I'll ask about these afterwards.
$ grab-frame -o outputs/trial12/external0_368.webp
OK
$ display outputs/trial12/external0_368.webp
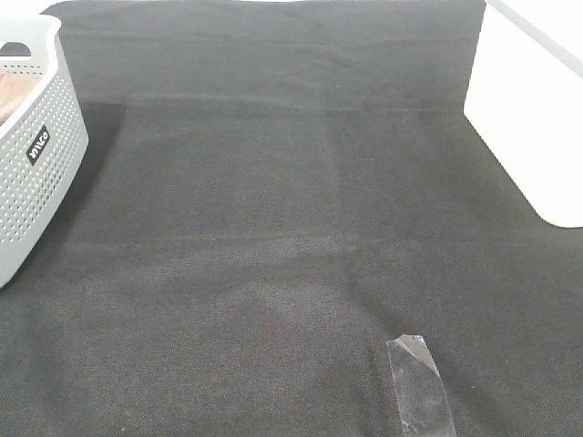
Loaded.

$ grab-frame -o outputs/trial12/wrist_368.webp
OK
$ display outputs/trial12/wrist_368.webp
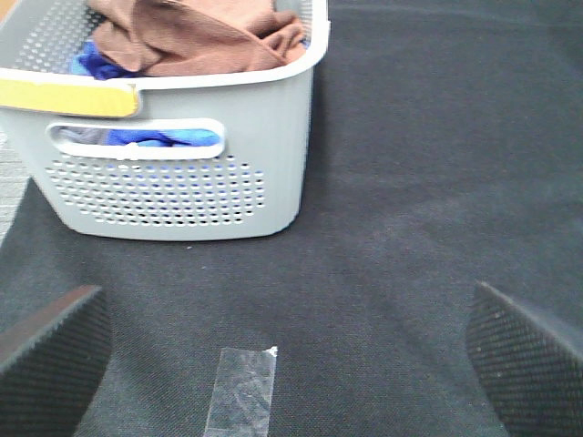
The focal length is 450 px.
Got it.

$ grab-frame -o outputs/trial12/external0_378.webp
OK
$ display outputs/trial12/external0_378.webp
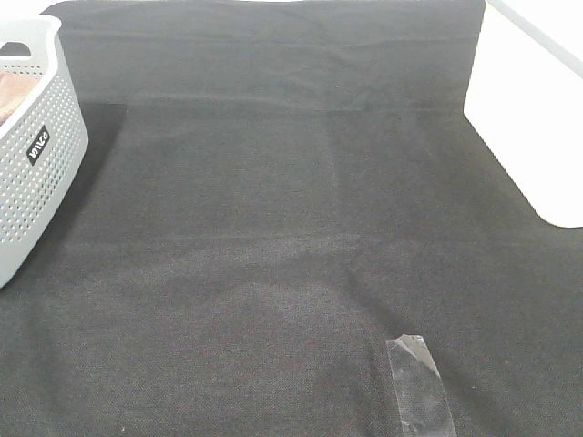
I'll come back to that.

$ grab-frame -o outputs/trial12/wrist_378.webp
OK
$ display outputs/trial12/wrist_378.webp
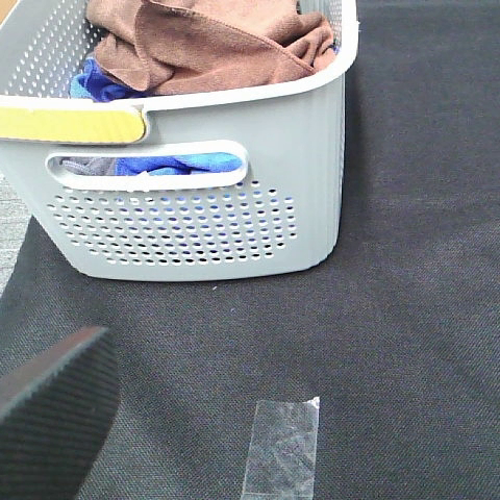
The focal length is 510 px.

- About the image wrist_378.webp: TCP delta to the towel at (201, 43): Left 4 in; up 2 in; forward 15 in
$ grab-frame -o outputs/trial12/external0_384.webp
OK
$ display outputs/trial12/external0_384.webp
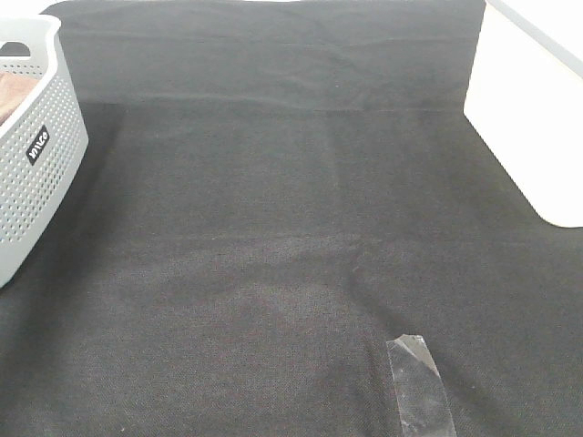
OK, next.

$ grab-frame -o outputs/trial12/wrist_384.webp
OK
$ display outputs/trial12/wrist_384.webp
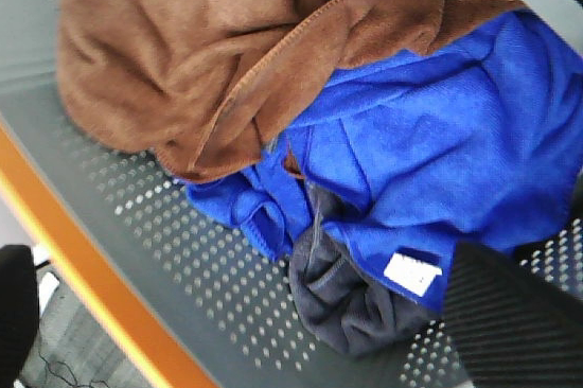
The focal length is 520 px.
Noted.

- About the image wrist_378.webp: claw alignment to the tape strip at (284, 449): Left 1 in; down 7 in
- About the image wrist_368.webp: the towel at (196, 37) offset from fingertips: Left 4 in; up 2 in; forward 15 in
